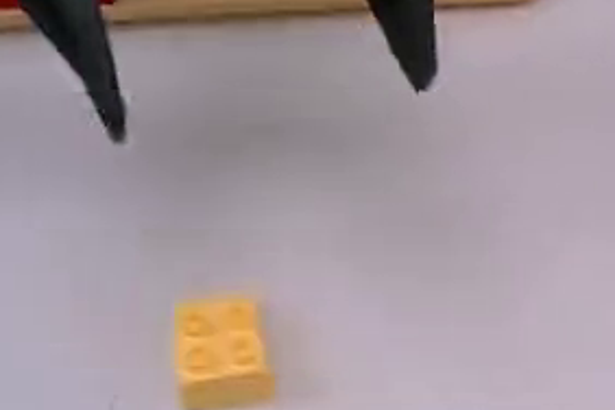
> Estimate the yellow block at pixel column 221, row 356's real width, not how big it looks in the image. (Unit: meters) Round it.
0.03 meters.
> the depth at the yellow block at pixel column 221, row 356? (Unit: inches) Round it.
12 inches.
